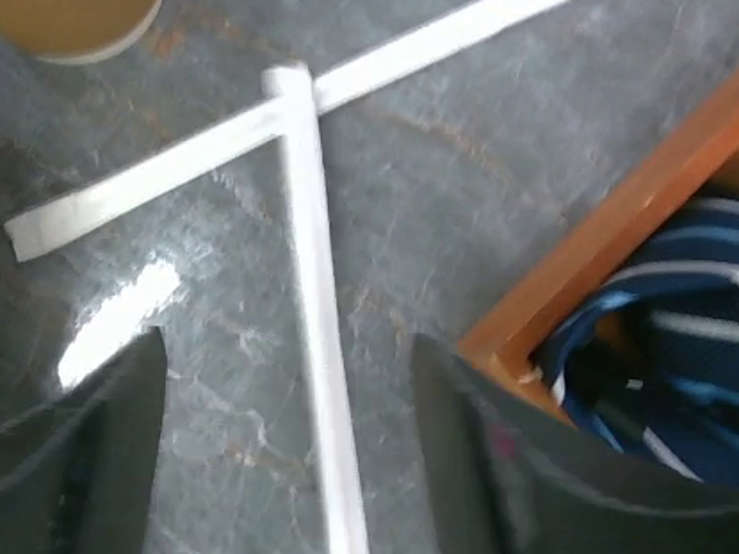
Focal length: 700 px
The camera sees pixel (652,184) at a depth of 199 mm.
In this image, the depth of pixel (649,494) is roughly 71 mm.
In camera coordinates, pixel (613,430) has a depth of 176 mm.
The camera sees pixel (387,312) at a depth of 228 mm.
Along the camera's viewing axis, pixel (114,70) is 226 mm out.
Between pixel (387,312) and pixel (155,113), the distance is 102 mm.
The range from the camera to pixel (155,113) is 227 mm.
